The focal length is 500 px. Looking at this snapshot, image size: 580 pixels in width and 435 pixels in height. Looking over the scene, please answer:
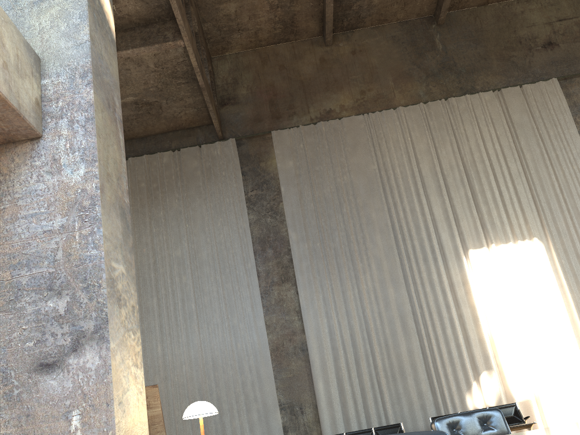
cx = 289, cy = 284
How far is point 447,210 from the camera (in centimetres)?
1225

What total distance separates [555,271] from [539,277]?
1.43 ft

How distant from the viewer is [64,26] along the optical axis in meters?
3.93

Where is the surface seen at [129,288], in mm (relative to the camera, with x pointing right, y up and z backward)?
(-1209, -29, -3761)

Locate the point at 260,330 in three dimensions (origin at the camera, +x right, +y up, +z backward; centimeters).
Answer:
(-70, -108, -1177)

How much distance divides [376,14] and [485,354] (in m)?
9.63

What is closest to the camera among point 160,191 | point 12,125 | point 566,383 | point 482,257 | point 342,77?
point 12,125

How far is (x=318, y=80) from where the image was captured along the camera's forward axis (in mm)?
13797

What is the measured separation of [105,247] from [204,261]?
8.95m

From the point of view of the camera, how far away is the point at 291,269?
12291 mm

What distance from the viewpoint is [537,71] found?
44.1 feet

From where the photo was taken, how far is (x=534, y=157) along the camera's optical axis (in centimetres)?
1252

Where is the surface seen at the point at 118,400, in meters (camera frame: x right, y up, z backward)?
(-1.09, -0.73, -3.15)

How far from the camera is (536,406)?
10.9 metres

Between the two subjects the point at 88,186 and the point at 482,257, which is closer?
the point at 88,186

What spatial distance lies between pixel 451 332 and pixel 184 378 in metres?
6.26

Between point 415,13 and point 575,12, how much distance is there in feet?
14.5

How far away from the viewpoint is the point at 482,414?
413cm

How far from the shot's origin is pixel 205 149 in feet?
43.3

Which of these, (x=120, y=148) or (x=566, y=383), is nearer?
(x=120, y=148)

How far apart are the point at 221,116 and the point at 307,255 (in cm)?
475

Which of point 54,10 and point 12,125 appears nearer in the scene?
point 12,125

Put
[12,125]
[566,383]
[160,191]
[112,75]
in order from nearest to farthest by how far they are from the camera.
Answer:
[12,125] → [112,75] → [566,383] → [160,191]
